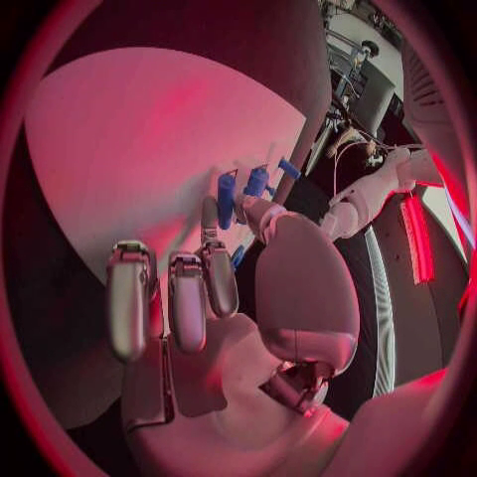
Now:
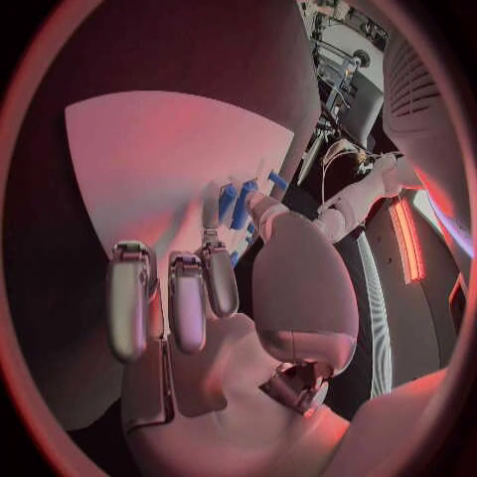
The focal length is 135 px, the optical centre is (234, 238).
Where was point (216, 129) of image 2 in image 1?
[217, 101]
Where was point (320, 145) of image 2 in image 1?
[329, 135]
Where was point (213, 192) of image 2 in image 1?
[215, 180]
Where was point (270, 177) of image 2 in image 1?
[280, 165]
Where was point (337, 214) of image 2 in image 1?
[350, 207]
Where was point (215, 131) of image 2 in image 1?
[215, 104]
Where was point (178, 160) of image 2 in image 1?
[167, 140]
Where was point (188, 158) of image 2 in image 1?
[180, 137]
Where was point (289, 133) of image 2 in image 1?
[301, 117]
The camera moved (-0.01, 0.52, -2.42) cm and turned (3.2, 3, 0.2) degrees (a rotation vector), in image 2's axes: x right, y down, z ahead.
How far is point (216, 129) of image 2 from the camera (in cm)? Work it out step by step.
In image 1: (217, 101)
Lens distortion: too large to triangulate
Estimated depth ≈ 9.8 cm
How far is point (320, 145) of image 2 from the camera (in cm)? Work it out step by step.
In image 1: (329, 135)
Lens distortion: too large to triangulate
Estimated depth ≈ 137.7 cm
